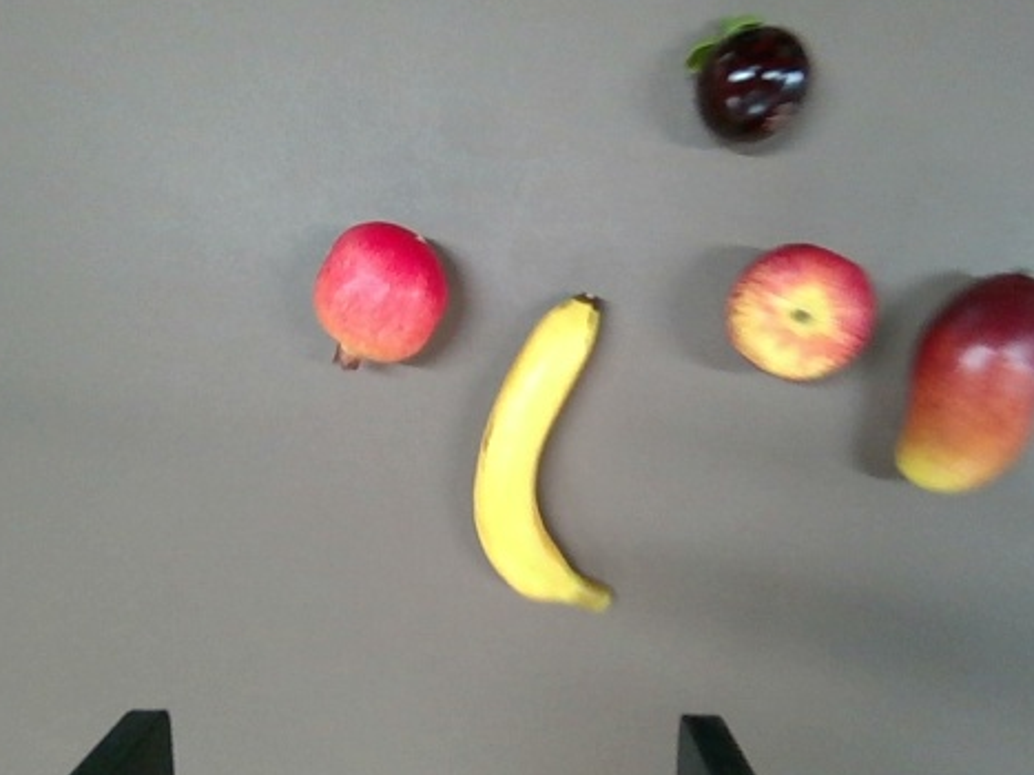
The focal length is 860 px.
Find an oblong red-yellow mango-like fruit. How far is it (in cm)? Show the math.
Pixel: (986, 357)
Edge pixels: (960, 489), (1002, 276)
Size in pixels = √((1002 − 960)² + (489 − 276)²) = 217 px
Actual size ≈ 11.4 cm
Depth = focal length × actual size / size in pixels = 860 × 11.4 / 217 = 45.2 cm
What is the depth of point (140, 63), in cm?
54.5
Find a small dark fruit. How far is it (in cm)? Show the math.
Pixel: (753, 71)
Edge pixels: (740, 21), (766, 138)
Size in pixels = √((766 − 740)² + (138 − 21)²) = 120 px
Actual size ≈ 6.2 cm
Depth = focal length × actual size / size in pixels = 860 × 6.2 / 120 = 44.4 cm
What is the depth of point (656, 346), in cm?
51.7
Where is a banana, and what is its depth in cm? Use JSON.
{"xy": [543, 375], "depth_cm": 49.2}
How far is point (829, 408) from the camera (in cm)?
50.5
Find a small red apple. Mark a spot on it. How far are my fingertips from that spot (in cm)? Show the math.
Where the fingertips would meet: at (424, 759), depth ≈ 16.4 cm
Small red apple: at (804, 302), depth ≈ 43.8 cm
Ahead = object depth − fingertip depth = 43.8 − 16.4 = 27.4 cm
Right of the fingertips ≈ 17.7 cm
Down from the fingertips ≈ -13.0 cm
Total distance = √(ahead² + right² + down²) = √(27.4² + 17.7² + (-13.0)²) = 35.1 cm
